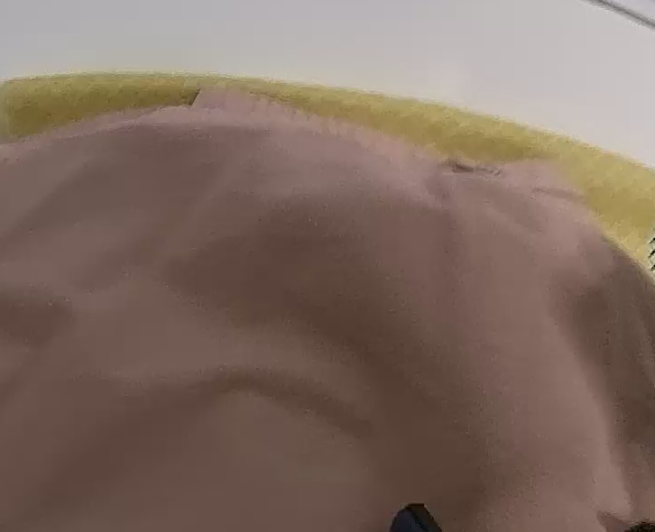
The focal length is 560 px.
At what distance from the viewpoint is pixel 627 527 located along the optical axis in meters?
0.13

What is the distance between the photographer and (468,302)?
154mm

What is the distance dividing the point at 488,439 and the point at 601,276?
91mm

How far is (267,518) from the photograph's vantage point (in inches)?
4.38

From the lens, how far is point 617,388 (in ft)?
0.54

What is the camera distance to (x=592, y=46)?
30.2cm

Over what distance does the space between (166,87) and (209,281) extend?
0.600 feet

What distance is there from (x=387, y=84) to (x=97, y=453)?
10.45 inches

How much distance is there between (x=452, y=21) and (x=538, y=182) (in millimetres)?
99

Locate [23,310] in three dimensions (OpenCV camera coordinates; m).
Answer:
(-0.087, 0.011, 0.147)

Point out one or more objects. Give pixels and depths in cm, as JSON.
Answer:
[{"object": "pink garment", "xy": [228, 396], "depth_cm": 13.1}]

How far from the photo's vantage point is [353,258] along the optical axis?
15.9 cm

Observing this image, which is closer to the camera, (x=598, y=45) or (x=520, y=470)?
(x=520, y=470)

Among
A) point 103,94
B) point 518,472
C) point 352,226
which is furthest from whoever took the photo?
point 103,94

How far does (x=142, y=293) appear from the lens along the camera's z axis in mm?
155

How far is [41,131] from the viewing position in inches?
11.65

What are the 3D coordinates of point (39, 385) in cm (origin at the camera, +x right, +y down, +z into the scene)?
(-7.4, 3.0, 12.9)

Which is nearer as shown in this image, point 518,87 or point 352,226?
point 352,226
